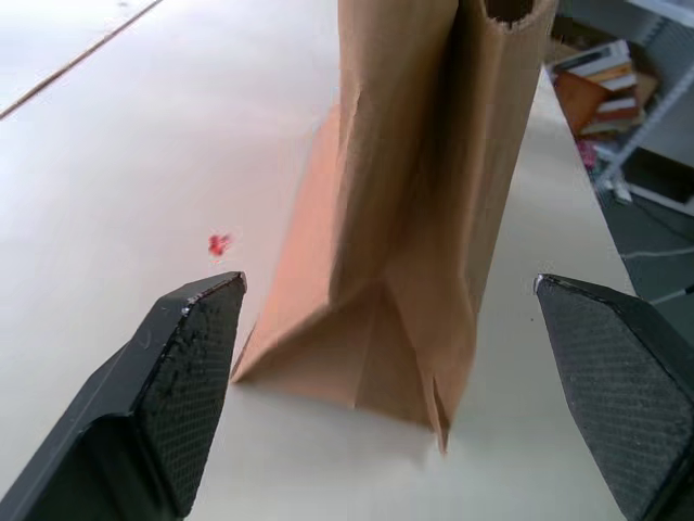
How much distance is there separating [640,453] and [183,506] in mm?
71

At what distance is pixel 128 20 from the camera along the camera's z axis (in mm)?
330

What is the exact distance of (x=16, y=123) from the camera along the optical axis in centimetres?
23.4

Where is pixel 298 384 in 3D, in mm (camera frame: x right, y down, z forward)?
(-19, 49, 173)

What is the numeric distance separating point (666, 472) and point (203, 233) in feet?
0.64

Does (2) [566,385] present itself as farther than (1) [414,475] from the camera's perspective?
No

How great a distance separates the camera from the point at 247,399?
166mm

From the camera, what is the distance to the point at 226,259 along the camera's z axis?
0.674ft

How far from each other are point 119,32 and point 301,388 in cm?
30.7

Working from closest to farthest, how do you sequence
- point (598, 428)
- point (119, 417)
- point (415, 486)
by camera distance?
point (119, 417)
point (598, 428)
point (415, 486)

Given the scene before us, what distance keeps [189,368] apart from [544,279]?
76 millimetres

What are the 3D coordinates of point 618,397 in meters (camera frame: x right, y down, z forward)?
(0.046, 0.023, 0.071)

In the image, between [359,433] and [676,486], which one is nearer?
[676,486]

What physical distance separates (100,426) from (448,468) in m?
0.15

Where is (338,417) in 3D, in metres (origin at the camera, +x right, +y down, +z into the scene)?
(-0.003, 0.062, 0.172)

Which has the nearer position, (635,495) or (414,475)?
(635,495)

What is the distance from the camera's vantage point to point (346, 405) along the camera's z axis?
175 millimetres

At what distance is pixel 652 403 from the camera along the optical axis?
64mm

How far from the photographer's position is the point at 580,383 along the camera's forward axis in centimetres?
8.2

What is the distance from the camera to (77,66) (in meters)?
0.28

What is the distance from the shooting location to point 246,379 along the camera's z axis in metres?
0.17

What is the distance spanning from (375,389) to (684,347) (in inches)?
4.82

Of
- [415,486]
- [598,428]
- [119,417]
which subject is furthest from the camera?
[415,486]
